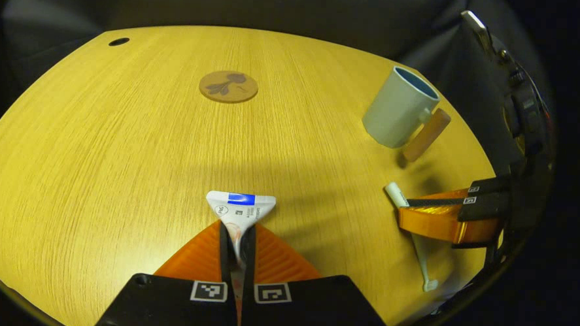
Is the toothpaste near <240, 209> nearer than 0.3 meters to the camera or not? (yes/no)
yes
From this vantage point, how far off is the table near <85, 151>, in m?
~0.146 meters
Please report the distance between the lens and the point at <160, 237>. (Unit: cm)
~13.8 centimeters
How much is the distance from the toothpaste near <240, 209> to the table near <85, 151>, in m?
~0.190 meters
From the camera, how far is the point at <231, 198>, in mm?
~150 millimeters
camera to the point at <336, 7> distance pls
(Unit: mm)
~440 millimeters
